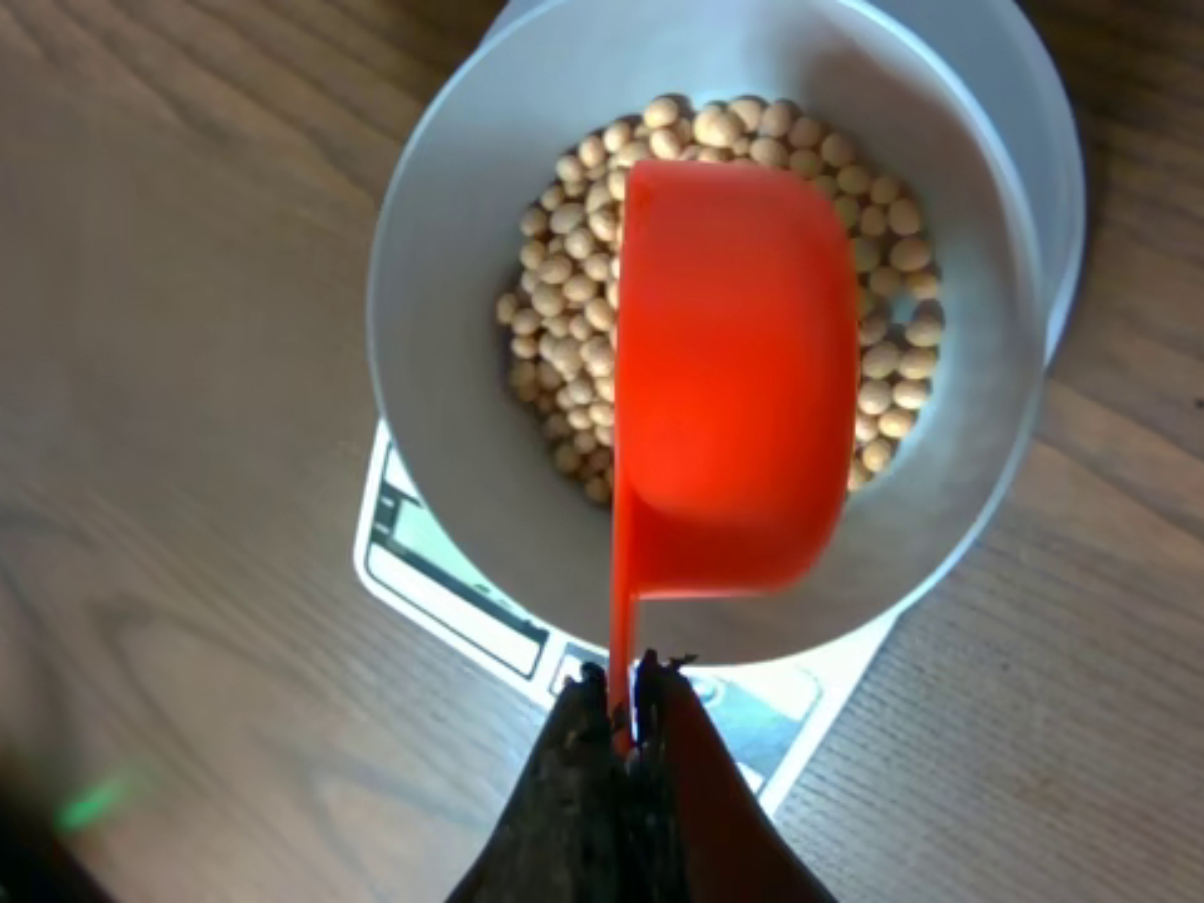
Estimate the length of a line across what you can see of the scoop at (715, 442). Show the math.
Actual span ≈ 3.1 cm
Edge pixels: (616, 440), (852, 445)
Span in the image = √((852 − 616)² + (445 − 440)²) = 236 px
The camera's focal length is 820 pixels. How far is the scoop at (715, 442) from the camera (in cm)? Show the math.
Depth = focal length × actual span / span in the image = 820 × 3.1 / 236 = 10.8 cm
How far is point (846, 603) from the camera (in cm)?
14.1
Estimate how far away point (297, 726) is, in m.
0.319
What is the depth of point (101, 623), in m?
0.356
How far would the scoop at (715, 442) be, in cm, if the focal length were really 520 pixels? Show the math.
Depth = focal length × actual span / span in the image = 520 × 3.1 / 236 = 6.8 cm
